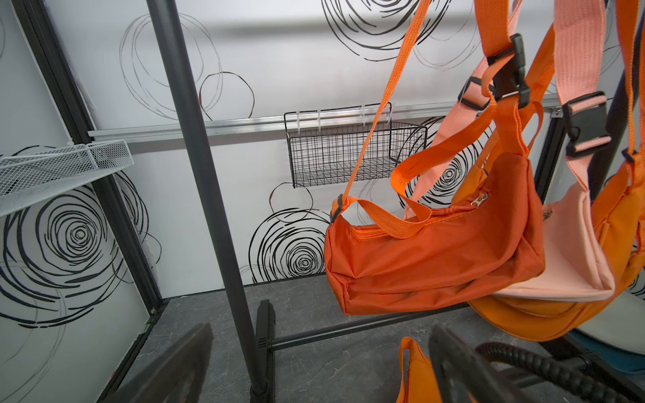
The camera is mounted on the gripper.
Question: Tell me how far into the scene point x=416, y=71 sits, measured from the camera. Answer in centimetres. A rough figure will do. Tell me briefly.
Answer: In this image, the depth of point x=416, y=71 is roughly 56cm.

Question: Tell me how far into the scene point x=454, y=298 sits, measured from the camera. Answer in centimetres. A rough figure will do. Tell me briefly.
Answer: In this image, the depth of point x=454, y=298 is roughly 24cm.

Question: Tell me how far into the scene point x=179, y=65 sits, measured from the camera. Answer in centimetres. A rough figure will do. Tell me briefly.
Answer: In this image, the depth of point x=179, y=65 is roughly 21cm.

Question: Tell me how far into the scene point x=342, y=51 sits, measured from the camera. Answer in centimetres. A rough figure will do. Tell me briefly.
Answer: In this image, the depth of point x=342, y=51 is roughly 52cm.

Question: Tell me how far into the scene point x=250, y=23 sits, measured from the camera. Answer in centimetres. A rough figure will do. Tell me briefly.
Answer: In this image, the depth of point x=250, y=23 is roughly 48cm.

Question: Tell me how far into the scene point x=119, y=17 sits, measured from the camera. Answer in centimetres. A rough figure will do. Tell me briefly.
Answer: In this image, the depth of point x=119, y=17 is roughly 44cm.

